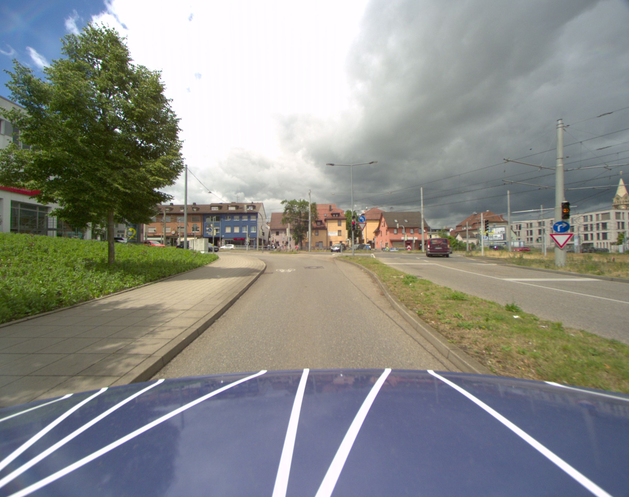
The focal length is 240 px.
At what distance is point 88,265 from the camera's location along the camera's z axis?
9044mm

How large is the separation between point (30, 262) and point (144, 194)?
4.62 metres

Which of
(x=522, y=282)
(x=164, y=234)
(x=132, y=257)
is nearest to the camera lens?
(x=522, y=282)

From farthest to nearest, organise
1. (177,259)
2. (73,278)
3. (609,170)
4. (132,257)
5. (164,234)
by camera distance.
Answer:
(164,234) > (609,170) > (177,259) > (132,257) > (73,278)

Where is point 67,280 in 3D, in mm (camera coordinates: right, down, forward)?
(-7349, 941, 6907)

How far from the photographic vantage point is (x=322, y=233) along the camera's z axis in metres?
63.1

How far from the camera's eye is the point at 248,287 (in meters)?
8.57

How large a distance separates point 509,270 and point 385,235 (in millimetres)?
55718

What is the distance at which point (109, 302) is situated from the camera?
6.06m

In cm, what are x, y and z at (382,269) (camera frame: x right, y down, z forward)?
(343, 106, 1245)

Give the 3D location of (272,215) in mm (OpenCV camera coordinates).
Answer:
(-11770, -8918, 65919)

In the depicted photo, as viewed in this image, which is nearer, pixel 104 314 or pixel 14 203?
pixel 104 314

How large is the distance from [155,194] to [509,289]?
1380cm

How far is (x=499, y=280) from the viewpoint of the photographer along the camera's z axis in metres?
10.1

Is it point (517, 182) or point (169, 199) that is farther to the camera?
point (517, 182)

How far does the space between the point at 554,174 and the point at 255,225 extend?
186ft

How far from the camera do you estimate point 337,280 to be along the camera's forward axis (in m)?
10.1

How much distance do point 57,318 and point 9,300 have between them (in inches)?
50.9

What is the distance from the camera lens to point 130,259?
11.8m

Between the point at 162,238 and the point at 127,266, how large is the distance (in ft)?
188

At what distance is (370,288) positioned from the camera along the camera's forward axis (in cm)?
838

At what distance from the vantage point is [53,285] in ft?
21.0

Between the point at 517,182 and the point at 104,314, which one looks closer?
the point at 104,314
